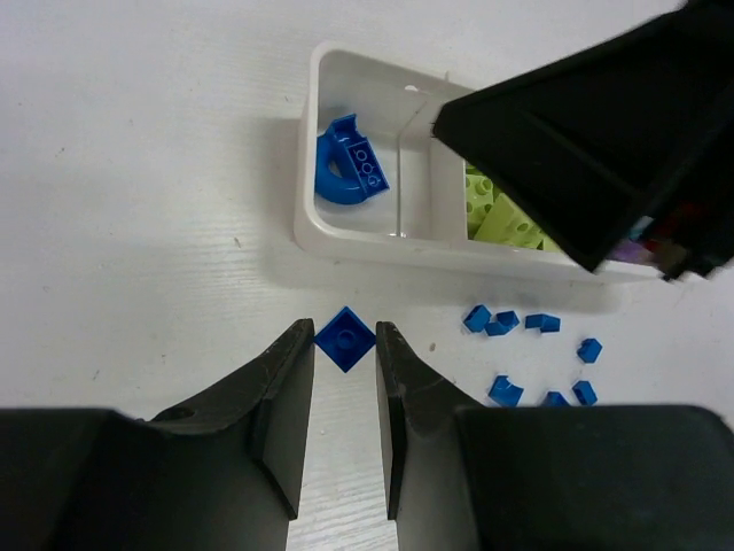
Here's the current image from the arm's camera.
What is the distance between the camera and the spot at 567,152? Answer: I'd say 13.6 cm.
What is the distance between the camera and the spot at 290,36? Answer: I'd say 27.3 cm.
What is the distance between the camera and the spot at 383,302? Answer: I'd say 26.8 cm.
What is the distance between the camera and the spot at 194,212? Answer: I'd say 23.4 cm.
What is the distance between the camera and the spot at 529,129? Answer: I'd say 14.2 cm.
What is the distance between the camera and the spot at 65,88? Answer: I'd say 22.0 cm.
